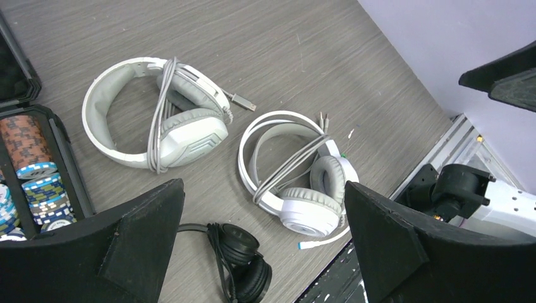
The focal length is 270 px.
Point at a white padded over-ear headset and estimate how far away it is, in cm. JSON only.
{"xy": [308, 208], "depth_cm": 40.2}
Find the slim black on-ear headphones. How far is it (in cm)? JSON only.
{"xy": [235, 244], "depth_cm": 38.8}
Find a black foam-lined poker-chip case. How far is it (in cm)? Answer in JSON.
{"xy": [19, 78], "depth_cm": 35.4}
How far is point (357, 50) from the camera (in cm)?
65.5
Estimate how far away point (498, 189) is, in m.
0.440
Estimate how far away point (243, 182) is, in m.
0.450
